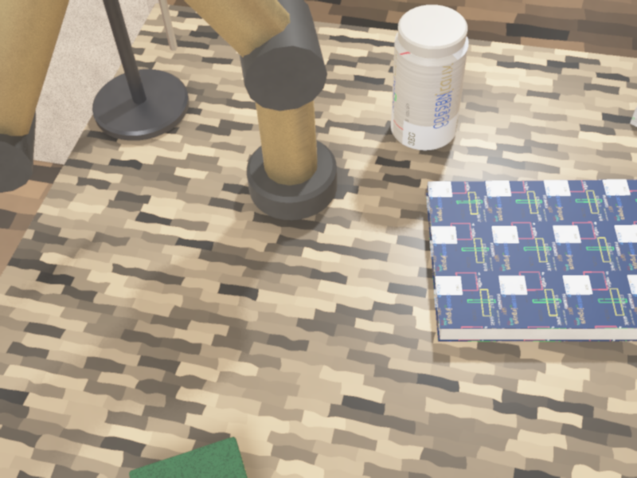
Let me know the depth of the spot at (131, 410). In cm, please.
68.1cm
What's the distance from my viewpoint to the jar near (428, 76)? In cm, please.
76.3cm
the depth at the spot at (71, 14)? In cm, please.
162.8cm
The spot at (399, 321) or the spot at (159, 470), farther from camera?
the spot at (399, 321)
